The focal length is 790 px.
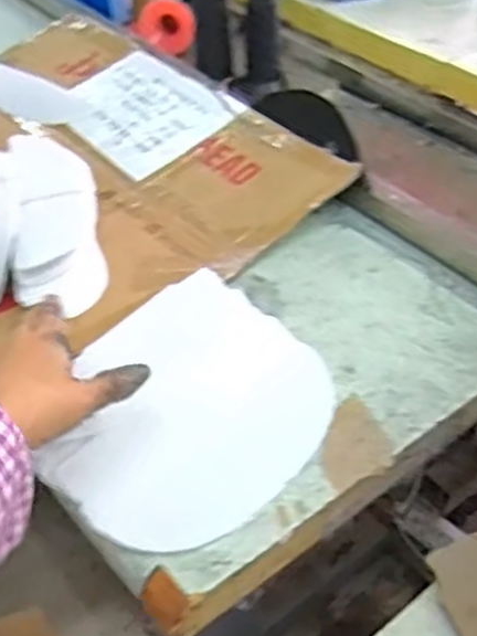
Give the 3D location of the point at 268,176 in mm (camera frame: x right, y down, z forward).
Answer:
(32, -146, 813)

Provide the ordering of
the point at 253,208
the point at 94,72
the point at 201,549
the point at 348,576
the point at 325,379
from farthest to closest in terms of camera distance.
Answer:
1. the point at 348,576
2. the point at 94,72
3. the point at 253,208
4. the point at 325,379
5. the point at 201,549

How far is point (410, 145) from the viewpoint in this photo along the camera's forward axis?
89.5 cm

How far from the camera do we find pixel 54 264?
0.695m

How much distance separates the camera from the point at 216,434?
1.932 ft

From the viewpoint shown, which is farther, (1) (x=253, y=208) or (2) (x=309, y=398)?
(1) (x=253, y=208)

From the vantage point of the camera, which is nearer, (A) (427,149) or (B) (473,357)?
(B) (473,357)

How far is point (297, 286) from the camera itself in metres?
0.726

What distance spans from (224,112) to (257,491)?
0.501m

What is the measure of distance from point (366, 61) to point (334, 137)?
21.5 centimetres

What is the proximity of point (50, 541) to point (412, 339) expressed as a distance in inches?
32.67

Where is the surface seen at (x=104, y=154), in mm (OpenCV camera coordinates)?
(-148, -182, 887)

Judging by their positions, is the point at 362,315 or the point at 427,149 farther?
the point at 427,149

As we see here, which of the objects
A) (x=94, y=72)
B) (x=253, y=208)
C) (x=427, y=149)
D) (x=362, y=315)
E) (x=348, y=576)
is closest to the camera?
(x=362, y=315)

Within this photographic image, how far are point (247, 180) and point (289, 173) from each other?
0.044 meters

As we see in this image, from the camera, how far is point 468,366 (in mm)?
650

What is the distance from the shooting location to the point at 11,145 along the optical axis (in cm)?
80.4

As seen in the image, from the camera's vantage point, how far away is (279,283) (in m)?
0.726

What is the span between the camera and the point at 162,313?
2.183ft

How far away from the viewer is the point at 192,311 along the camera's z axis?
0.667 metres

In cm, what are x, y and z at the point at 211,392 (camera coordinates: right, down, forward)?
(-2.1, 5.8, 61.5)

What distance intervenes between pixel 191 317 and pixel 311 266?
145 millimetres

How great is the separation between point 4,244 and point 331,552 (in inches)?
31.47
